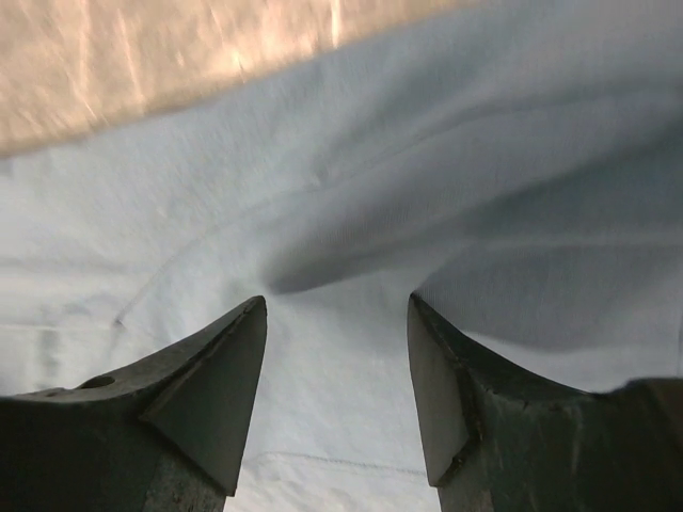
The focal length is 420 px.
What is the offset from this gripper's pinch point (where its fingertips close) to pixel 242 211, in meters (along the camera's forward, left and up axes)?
(0.004, 0.034, 0.034)

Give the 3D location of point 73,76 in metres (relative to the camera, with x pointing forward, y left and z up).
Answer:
(0.149, 0.100, 0.064)

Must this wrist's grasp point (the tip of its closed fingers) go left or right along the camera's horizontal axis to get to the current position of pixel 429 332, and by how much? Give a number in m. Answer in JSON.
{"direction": "right", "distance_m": 0.026}

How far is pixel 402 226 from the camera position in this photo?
0.446ft

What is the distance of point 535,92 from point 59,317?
0.252 meters

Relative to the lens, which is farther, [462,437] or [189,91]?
[189,91]

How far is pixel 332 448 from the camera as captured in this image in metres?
0.206

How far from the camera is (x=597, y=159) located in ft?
0.357

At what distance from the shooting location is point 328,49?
0.117m

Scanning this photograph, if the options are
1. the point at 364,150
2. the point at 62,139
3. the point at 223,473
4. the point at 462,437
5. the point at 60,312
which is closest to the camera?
the point at 462,437

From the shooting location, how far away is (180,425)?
0.076 meters

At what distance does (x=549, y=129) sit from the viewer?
109mm

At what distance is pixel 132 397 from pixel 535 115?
11.0 cm

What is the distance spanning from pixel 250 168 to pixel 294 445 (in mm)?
147

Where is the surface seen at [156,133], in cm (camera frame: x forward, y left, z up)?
(14.9, 6.9, 4.3)

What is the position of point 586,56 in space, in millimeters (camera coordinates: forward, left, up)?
(99, -56, 47)

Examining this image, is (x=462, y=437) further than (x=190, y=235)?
No

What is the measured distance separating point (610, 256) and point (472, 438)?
0.268ft

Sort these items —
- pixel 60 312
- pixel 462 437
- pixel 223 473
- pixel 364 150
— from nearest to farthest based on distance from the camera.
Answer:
pixel 462 437, pixel 223 473, pixel 364 150, pixel 60 312

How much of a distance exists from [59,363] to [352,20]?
262 mm

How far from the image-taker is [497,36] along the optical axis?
0.337ft

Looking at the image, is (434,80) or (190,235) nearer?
(434,80)

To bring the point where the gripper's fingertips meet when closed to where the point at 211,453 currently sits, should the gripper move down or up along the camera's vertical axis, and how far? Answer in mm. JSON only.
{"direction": "down", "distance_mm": 26}

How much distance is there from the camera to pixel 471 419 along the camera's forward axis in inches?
2.67

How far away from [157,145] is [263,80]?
0.169ft

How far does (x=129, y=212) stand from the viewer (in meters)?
0.173

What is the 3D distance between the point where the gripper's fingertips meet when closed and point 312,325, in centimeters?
2.6
